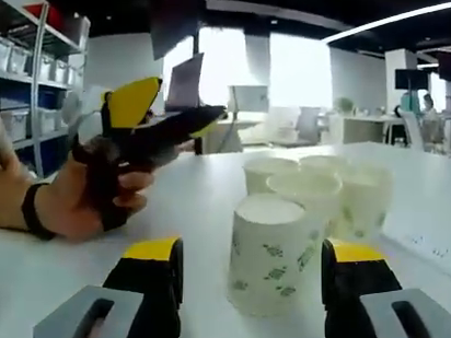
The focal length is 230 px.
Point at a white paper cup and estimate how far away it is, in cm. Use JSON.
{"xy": [259, 169], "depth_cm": 26.5}
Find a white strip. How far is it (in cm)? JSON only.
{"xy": [423, 10], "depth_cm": 254.4}
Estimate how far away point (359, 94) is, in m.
5.672
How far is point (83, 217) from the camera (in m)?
0.205
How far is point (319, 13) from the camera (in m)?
4.004
